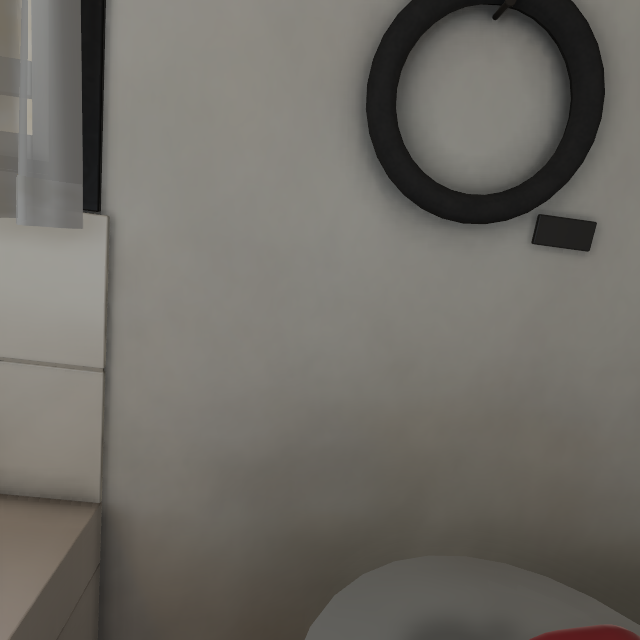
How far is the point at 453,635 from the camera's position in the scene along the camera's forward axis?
23.3 centimetres

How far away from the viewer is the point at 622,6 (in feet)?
1.511

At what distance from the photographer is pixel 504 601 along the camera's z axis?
26.0 cm

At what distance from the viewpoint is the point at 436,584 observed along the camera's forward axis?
0.272m

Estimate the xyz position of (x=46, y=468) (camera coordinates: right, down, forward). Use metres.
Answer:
(-0.316, 0.171, 0.551)

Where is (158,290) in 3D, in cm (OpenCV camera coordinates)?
(-17.3, -3.2, 51.2)

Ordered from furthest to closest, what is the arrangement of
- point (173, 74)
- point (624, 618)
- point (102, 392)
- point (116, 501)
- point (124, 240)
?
point (116, 501), point (102, 392), point (124, 240), point (173, 74), point (624, 618)

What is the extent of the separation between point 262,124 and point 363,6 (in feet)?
0.473

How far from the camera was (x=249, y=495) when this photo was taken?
57.6cm

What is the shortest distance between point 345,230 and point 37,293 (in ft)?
1.085

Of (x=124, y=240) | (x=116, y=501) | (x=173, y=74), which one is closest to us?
(x=173, y=74)

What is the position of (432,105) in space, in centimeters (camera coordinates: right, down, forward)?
(11.2, -21.4, 47.7)

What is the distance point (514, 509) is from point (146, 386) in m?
0.469

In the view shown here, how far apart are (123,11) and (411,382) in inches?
18.63

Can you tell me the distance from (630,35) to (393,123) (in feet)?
0.833

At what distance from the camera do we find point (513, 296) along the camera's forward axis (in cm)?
52.7

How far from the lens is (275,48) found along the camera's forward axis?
459mm

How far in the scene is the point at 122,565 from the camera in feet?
1.949

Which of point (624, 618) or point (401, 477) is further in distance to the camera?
point (401, 477)

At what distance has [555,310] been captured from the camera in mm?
533

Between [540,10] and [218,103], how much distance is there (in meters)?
0.312

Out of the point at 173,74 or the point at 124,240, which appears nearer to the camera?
the point at 173,74

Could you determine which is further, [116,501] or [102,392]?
[116,501]
